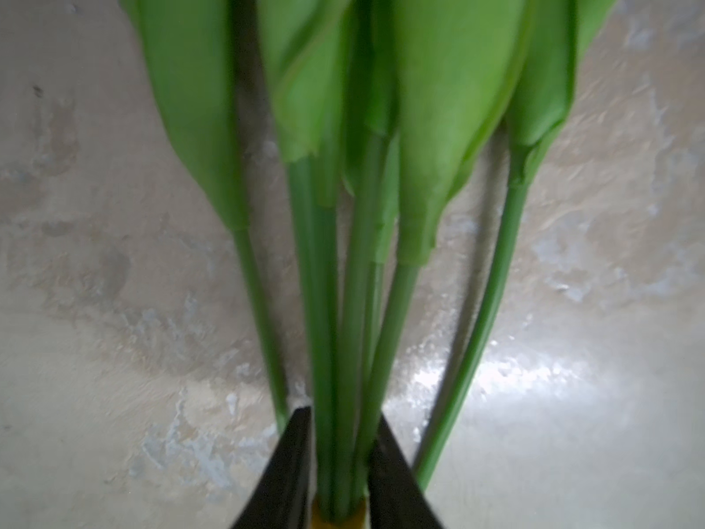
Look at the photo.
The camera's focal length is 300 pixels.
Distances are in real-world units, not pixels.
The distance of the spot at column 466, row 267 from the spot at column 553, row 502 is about 9.1 centimetres.
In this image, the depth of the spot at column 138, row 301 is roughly 9.9 centimetres.
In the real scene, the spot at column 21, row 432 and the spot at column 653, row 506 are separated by 24.3 centimetres, point to point.
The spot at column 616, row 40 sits 7.4 centimetres from the camera.
